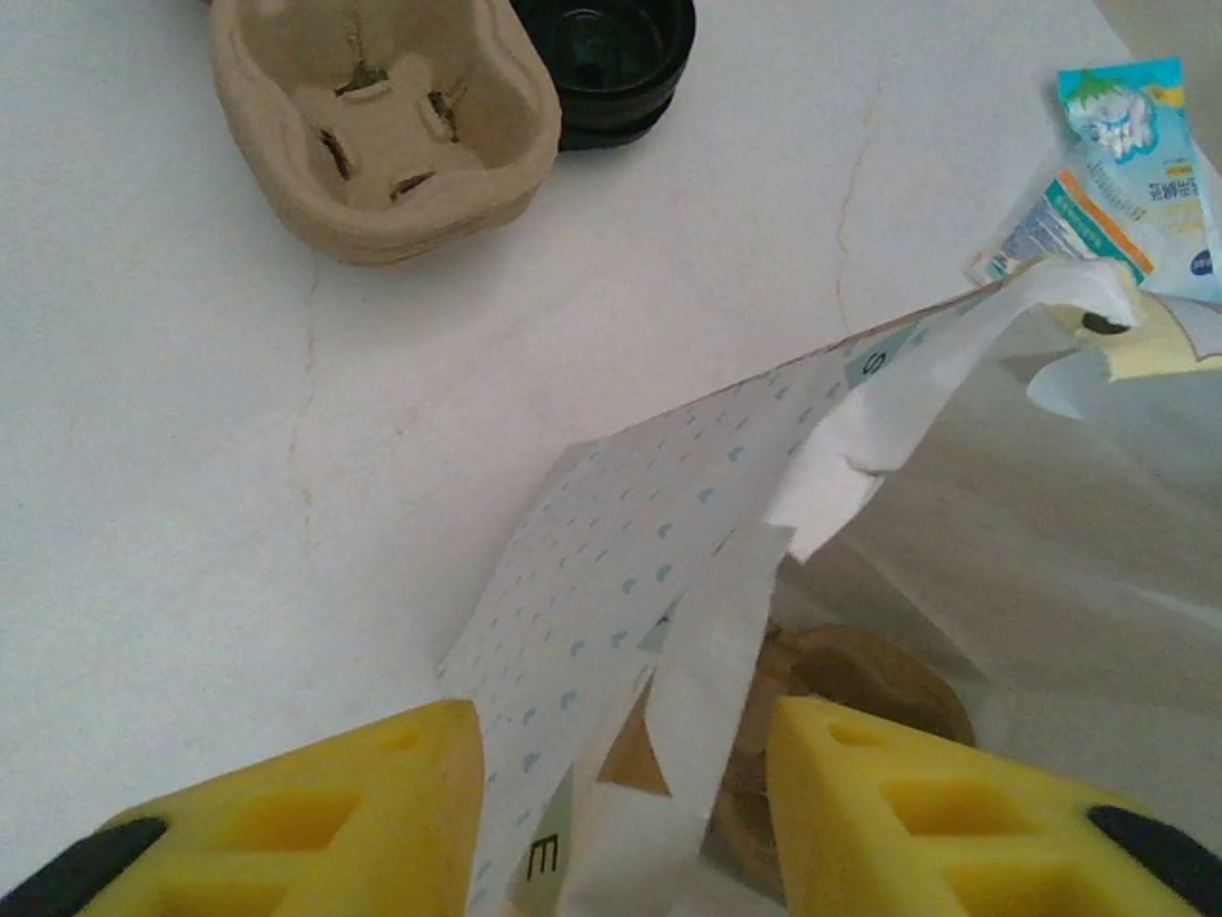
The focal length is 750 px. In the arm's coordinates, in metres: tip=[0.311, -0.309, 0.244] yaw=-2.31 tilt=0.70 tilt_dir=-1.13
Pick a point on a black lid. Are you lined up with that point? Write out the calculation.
Black lid: at (613, 56)
Spot straight below the gripper: (624, 737)
Error right in the picture: about 0.057 m
Error up in the picture: about 0.252 m
Picture right, in the arm's axes = (cos(yaw), sin(yaw)) = (cos(-2.31), sin(-2.31)) = (-0.674, -0.739)
Picture up, in the arm's axes = (-sin(yaw), cos(yaw)) = (0.739, -0.674)
Move = error right * picture right + error up * picture up = 0.057 * (-0.674, -0.739) + 0.252 * (0.739, -0.674) = (0.148, -0.212) m
New position = tip + move = (0.311, -0.309) + (0.148, -0.212) = (0.459, -0.521) m
Distance to move = sqrt(0.148^2 + (-0.212)^2) = 0.259 m
Lined up (within 0.02 m)? 0.259 >= 0.02, so no
